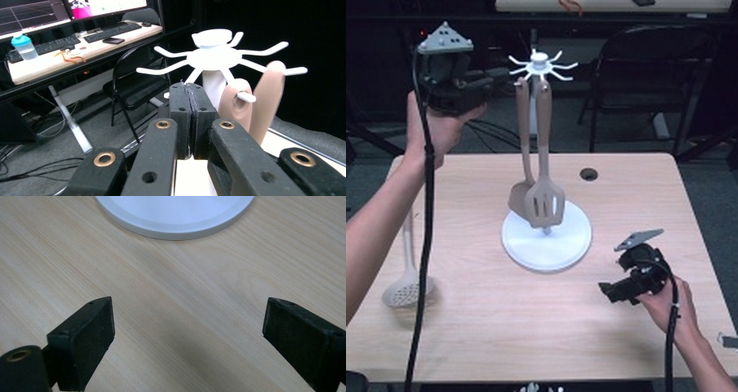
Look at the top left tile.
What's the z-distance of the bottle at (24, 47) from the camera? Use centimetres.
I'd estimate 99.4 cm.

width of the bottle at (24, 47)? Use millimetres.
I'd say 94 mm.

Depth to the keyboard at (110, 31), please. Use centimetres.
142.0 cm from the camera.

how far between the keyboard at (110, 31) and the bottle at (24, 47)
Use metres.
It comes to 0.599 m.

